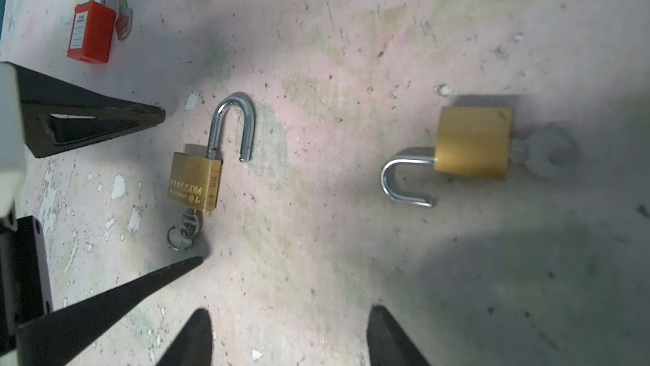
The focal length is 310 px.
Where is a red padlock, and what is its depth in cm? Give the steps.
Location: (92, 30)
Opposite edges: (76, 6), (117, 13)
Span in pixels = √((117 − 76)² + (13 − 6)²) = 42 px
True span ≈ 3.8 cm
Distance from the camera = focal length × true span / span in pixels = 310 × 3.8 / 42 = 28.0 cm
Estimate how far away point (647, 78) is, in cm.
8.3
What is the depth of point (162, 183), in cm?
21.1
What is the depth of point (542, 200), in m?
0.093
